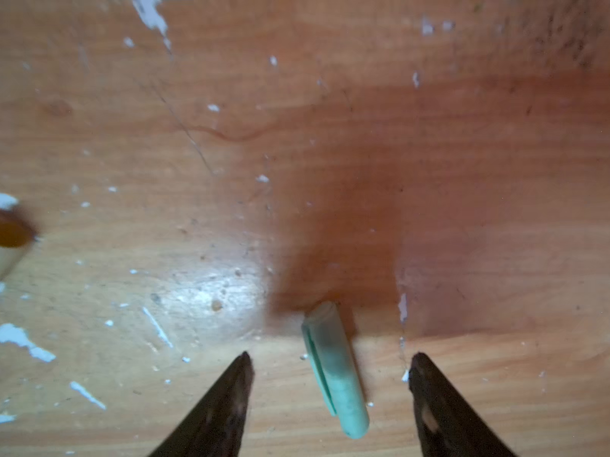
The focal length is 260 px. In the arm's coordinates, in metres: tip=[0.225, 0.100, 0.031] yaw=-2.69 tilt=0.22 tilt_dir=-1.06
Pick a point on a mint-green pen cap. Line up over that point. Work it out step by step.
Mint-green pen cap: pixel (337, 376)
Where the gripper would land: (329, 354)
Offset right in the picture ≈ 0.004 m
Offset up in the picture ≈ -0.011 m
Picture right, in the arm's axes = (cos(yaw), sin(yaw)) = (cos(-2.69), sin(-2.69)) = (-0.900, -0.436)
Picture up, in the arm's axes = (-sin(yaw), cos(yaw)) = (0.436, -0.900)
Move = offset right * picture right + offset up * picture up = 0.004 * (-0.900, -0.436) + (-0.011) * (0.436, -0.900) = (-0.008, 0.008) m
Goal = tip + move = (0.225, 0.100) + (-0.008, 0.008) = (0.217, 0.108) m
Length of the move = sqrt((-0.008)^2 + 0.008^2) = 0.011 m
Already lined up (within 0.02 m)? 0.011 < 0.02, so yes
